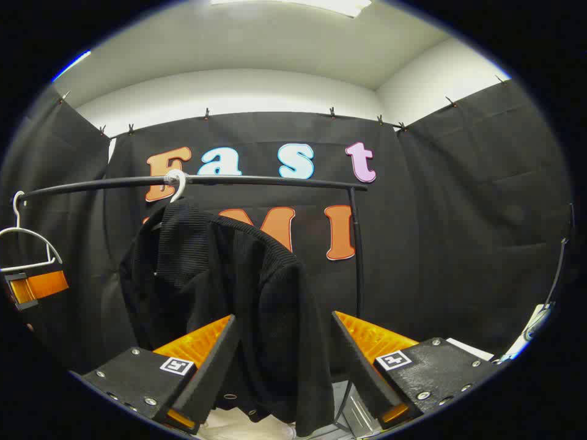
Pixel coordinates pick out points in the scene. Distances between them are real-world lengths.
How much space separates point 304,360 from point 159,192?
1128 mm

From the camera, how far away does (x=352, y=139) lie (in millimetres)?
1153

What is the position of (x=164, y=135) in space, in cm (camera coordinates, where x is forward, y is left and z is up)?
(97.5, 84.1, 65.1)

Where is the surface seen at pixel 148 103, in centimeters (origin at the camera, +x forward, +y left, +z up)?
(95.9, 113.2, 108.7)

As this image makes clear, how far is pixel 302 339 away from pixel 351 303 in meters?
0.960

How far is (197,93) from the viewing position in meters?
1.082

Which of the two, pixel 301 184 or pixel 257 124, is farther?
pixel 257 124

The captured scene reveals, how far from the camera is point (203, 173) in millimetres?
977

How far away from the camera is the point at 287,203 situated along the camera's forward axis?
1.014 m

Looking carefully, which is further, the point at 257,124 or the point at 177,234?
the point at 257,124

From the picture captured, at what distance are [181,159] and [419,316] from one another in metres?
2.035

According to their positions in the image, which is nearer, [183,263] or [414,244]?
[183,263]

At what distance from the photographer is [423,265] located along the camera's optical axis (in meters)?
1.122

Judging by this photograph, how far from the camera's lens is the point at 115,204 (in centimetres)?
85.5

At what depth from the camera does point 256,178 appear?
37.1cm

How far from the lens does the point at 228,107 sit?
111.2 centimetres

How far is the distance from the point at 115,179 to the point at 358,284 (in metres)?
0.605

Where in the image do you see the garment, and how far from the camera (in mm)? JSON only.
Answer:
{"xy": [228, 287], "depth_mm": 249}
